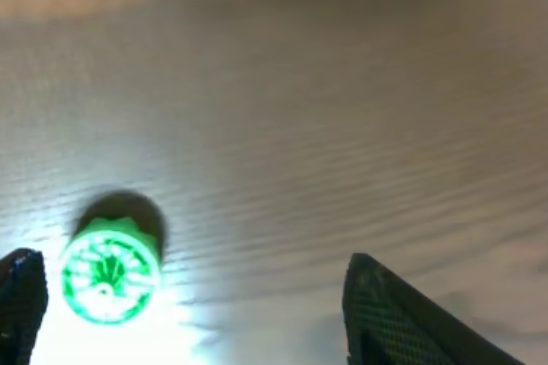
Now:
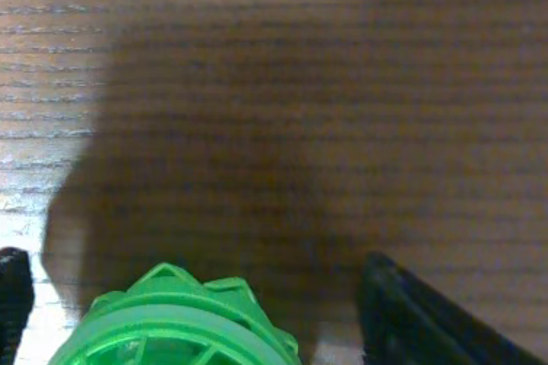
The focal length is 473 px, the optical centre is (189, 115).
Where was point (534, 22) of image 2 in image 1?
[215, 100]
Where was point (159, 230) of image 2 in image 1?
[92, 206]
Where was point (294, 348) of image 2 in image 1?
[154, 240]
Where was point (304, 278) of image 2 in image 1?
[153, 212]
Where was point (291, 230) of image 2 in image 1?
[144, 195]
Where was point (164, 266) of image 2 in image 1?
[97, 220]
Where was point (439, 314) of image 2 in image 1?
on the gripper
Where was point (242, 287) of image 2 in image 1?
[129, 221]
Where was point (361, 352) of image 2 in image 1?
on the gripper
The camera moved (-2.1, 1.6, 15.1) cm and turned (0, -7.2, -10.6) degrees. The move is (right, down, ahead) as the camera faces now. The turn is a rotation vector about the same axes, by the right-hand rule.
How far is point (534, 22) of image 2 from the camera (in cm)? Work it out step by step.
In image 1: (215, 100)
Lens distortion: small
Corrected for the turn = (215, 100) rotated by (0, 7.2, 10.6) degrees = (277, 110)
Disparity in x = 277 − 534 = -257 px
Pixels from centre = 277 − 189 = 88 px
Depth = (focal length × move right − pixels from centre × move ahead) ÷ disparity = (473 × (-2.1) − 88 × 15.1) ÷ (-257) = (-993.3 − 1328.8) ÷ (-257) = -2322.1 ÷ (-257) = 9.0 cm
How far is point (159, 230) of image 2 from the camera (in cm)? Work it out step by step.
In image 1: (92, 206)
Lens distortion: small
Corrected for the turn = (92, 206) rotated by (0, 7.2, 10.6) degrees = (138, 191)
Disparity in y = 191 − 230 = -39 px
Pixels from centre = 191 − 115 = 76 px
Depth = (focal length × move down − pixels from centre × move ahead) ÷ disparity = (473 × 1.6 − 76 × 15.1) ÷ (-39) = (756.8 − 1147.6) ÷ (-39) = -390.8 ÷ (-39) = 10.0 cm
